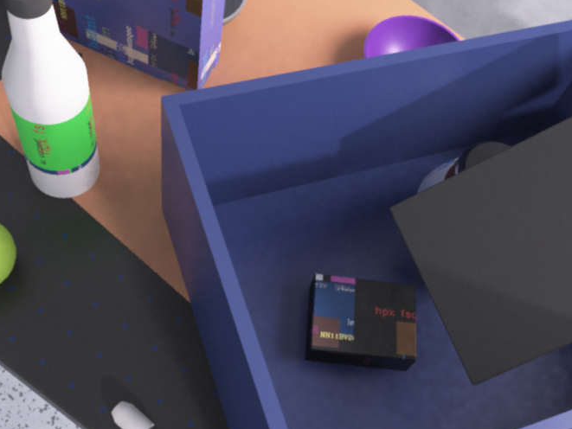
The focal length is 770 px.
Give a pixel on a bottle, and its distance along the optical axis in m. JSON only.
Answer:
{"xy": [47, 89], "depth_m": 0.556}

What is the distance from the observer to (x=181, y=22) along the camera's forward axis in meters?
0.67

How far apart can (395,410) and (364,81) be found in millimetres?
270

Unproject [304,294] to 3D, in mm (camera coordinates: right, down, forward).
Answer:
(16, 70, 671)

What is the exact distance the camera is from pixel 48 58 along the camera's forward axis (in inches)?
21.29

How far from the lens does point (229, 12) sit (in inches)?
31.44

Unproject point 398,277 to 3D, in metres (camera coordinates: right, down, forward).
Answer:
(0.101, 0.057, 0.691)

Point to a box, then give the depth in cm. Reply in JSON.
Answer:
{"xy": [539, 241], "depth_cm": 55.4}

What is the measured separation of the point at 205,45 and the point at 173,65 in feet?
0.14

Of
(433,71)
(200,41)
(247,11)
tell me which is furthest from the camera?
(247,11)

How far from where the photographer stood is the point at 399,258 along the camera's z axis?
0.70m

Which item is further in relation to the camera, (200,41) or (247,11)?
(247,11)

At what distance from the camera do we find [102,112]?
2.403 ft

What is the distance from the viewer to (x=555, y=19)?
1.05 metres

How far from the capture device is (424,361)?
25.89 inches

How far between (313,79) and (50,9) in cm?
18.8

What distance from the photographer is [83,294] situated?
64.8 centimetres

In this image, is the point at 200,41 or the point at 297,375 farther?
the point at 200,41

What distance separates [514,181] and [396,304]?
14.8 centimetres

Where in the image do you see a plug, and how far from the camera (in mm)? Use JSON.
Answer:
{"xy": [136, 425], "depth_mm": 587}
